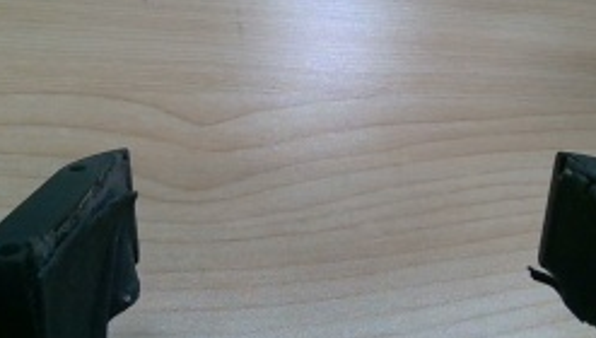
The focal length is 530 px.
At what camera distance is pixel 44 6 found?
0.719 feet

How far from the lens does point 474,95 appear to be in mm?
230

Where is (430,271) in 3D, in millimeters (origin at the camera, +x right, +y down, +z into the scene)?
(42, 33, 167)

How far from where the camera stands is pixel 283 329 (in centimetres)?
14.7

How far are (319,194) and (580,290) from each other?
0.10 m

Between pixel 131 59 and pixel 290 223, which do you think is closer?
pixel 290 223

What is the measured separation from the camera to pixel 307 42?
0.769 feet

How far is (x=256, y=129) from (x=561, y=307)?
0.388 feet

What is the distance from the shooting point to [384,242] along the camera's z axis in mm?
172

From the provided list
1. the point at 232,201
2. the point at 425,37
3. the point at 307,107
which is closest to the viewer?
the point at 232,201

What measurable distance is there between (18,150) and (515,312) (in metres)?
0.17

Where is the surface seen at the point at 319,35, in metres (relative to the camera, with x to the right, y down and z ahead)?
(0.010, -0.061, 0.240)

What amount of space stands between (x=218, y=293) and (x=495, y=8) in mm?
220

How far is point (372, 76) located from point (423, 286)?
100 millimetres

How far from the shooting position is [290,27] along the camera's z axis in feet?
0.79

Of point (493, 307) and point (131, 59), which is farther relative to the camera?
point (131, 59)

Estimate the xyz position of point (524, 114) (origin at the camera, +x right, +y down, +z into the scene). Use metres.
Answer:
(0.098, -0.023, 0.227)

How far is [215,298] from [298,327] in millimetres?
25

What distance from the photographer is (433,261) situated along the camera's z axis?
0.17 meters

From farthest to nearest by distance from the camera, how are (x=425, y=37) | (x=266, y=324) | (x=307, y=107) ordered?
(x=425, y=37) → (x=307, y=107) → (x=266, y=324)

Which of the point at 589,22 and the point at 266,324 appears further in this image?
the point at 589,22

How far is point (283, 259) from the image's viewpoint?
0.16 meters

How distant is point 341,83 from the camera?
22.1 cm
